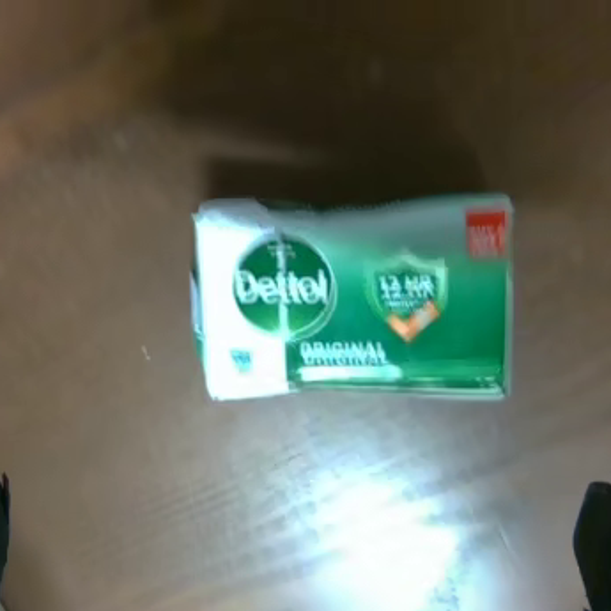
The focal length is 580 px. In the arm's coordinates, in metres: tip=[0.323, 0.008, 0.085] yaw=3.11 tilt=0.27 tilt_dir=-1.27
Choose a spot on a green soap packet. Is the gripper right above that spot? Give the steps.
Green soap packet: at (351, 296)
Going straight down, the gripper lands at: (313, 398)
Error right in the picture ≈ 0.010 m
Error up in the picture ≈ 0.030 m
Picture right, in the arm's axes = (cos(yaw), sin(yaw)) = (cos(3.11), sin(3.11)) = (-1.000, 0.032)
Picture up, in the arm's axes = (-sin(yaw), cos(yaw)) = (-0.032, -1.000)
Move = error right × picture right + error up × picture up = 0.010 × (-1.000, 0.032) + 0.030 × (-0.032, -1.000) = (-0.011, -0.030) m
New position = tip + move = (0.323, 0.008) + (-0.011, -0.030) = (0.312, -0.022) m
Distance to move = √((-0.011)² + (-0.030)²) = 0.032 m
Lined up (within 0.02 m)? 0.032 ≥ 0.02, so no
